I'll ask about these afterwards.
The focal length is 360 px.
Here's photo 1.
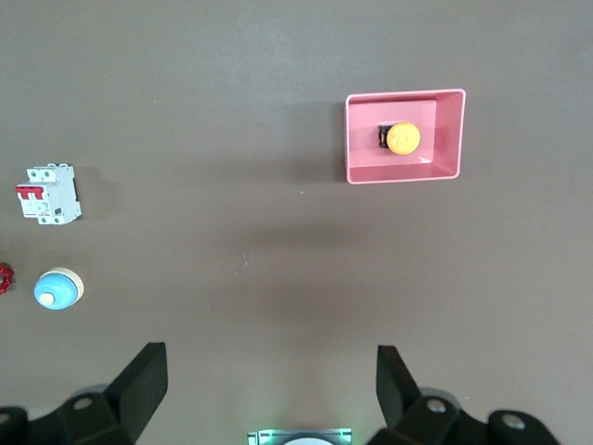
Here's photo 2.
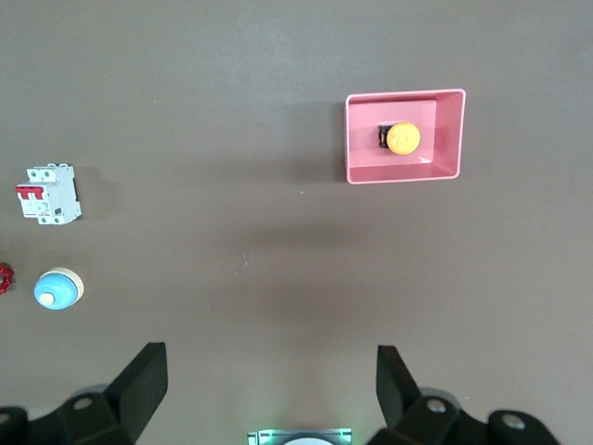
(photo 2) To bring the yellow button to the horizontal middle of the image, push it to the left.
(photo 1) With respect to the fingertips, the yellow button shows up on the right side of the frame.
